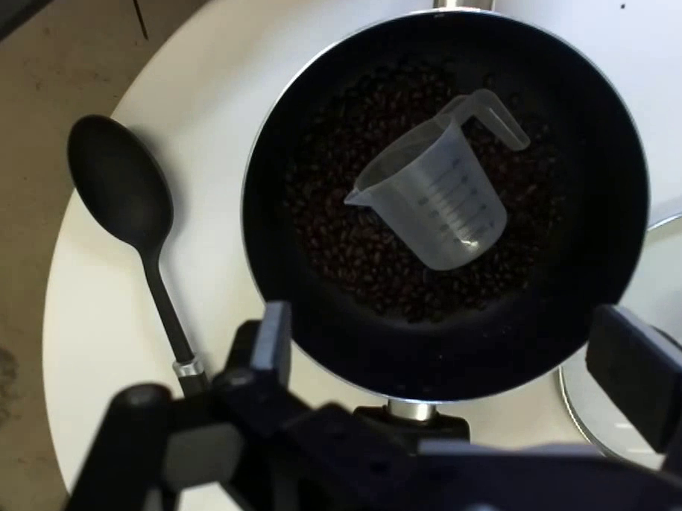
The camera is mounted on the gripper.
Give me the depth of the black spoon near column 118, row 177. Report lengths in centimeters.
40.6 cm

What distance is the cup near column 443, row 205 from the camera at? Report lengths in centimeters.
35.9 cm

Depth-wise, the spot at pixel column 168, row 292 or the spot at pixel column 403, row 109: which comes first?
the spot at pixel column 403, row 109

